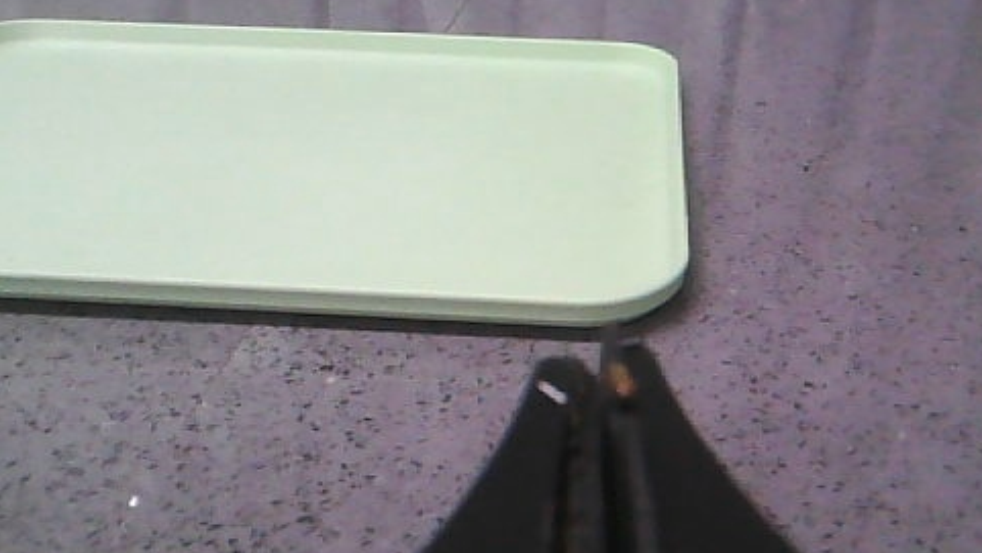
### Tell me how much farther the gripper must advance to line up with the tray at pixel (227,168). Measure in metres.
0.274 metres

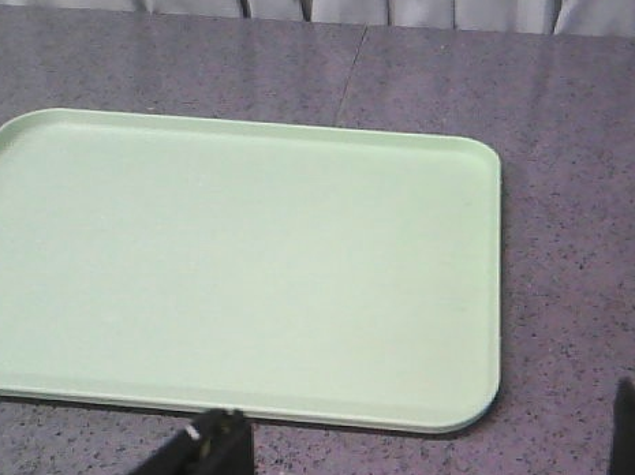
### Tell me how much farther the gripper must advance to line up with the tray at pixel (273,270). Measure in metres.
0.286 metres

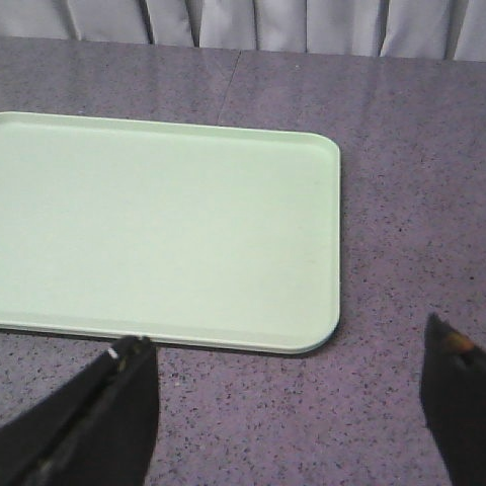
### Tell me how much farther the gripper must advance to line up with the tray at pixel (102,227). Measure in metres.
0.288 metres

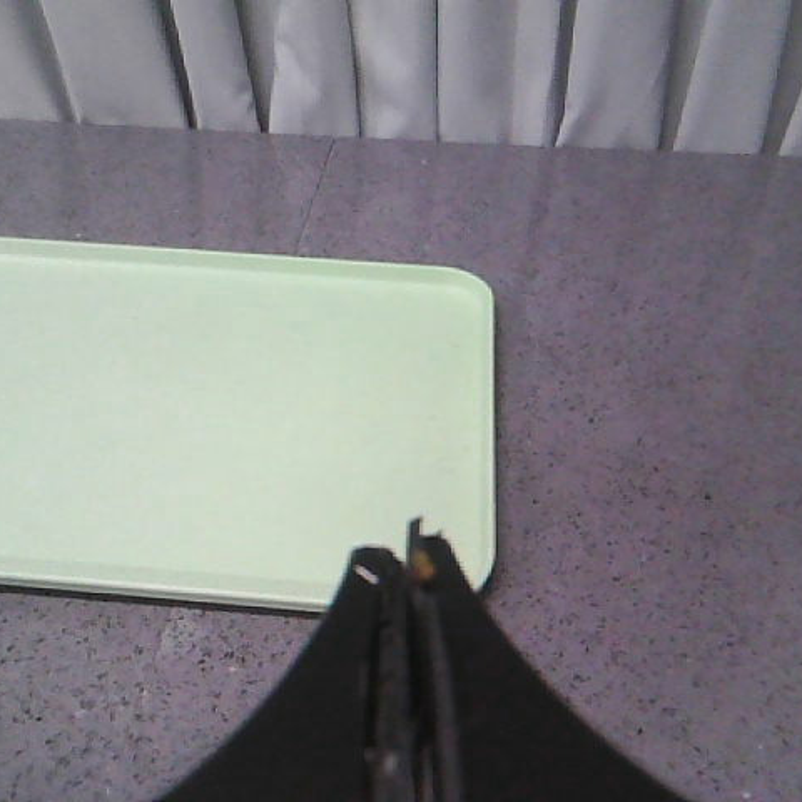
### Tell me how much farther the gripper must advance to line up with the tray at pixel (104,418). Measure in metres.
0.291 metres

